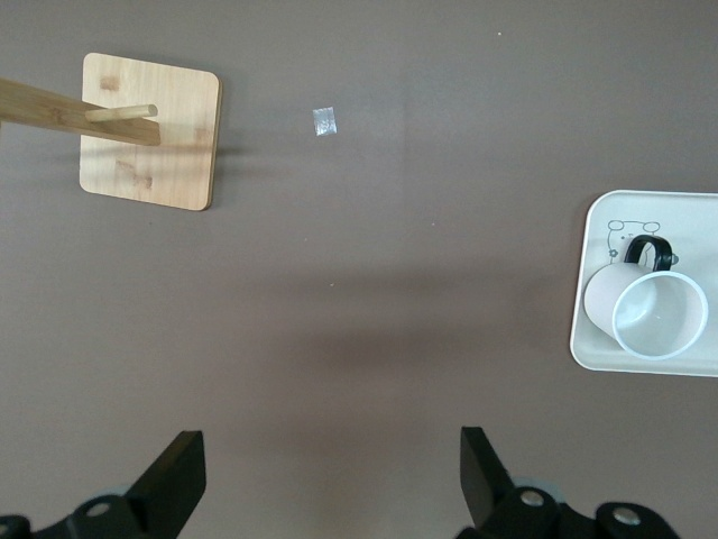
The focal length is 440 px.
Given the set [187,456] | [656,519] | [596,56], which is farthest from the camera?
[596,56]

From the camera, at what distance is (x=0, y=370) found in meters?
0.591

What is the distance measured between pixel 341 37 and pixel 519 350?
42.9 cm

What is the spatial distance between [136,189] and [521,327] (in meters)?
0.500

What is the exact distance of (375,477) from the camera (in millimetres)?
590

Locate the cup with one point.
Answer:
(646, 316)

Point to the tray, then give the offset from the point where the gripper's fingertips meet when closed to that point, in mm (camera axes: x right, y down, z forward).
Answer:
[589,236], offset (279, -107, 348)

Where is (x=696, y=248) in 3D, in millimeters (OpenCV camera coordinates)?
(395, -30, 510)

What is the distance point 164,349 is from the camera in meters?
0.572

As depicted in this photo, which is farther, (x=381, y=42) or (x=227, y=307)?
(x=227, y=307)

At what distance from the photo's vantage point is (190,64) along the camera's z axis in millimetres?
502

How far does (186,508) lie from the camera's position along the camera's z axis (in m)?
0.136

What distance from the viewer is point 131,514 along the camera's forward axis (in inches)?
3.99

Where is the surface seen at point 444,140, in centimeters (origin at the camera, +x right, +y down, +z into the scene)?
(9.5, -15.4, 50.2)

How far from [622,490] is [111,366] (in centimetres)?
70.2

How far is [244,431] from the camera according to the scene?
588 mm

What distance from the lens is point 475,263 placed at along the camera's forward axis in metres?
0.527

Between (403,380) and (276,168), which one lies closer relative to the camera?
(276,168)

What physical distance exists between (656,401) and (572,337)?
0.143 metres
